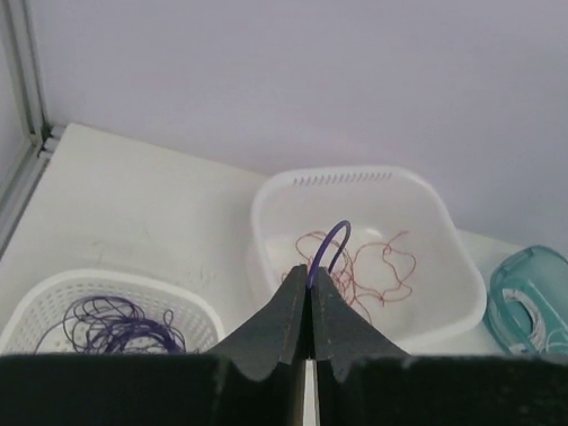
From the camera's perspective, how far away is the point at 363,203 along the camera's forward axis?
2.477ft

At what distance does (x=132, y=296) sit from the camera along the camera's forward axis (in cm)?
58.2

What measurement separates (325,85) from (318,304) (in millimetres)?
579

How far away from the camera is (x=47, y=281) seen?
1.744 ft

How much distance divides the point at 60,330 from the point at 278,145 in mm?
426

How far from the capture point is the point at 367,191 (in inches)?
28.93

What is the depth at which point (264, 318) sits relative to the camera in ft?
0.319

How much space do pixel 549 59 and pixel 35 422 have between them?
2.277ft

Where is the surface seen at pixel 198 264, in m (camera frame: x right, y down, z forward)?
(-0.131, 0.080, 0.694)

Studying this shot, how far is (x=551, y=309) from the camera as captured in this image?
0.873m

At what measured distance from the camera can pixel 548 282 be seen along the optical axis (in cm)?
88.2

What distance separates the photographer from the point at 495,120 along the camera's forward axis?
66.7 centimetres

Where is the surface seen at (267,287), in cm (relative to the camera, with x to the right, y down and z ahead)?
(-2.0, 9.5, 56.2)

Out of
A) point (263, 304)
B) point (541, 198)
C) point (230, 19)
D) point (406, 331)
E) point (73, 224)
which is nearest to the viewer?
point (230, 19)

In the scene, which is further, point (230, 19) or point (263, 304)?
point (263, 304)

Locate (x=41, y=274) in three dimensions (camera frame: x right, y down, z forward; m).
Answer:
(-0.328, 0.084, 0.616)

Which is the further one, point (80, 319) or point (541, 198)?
point (541, 198)

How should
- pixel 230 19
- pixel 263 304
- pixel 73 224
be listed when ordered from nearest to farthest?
pixel 230 19
pixel 263 304
pixel 73 224

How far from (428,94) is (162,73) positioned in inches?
15.33

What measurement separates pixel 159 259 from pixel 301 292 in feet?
1.960

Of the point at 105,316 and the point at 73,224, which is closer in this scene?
the point at 105,316

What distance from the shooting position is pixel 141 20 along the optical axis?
0.589 metres

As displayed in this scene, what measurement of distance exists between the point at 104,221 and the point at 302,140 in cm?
33.6
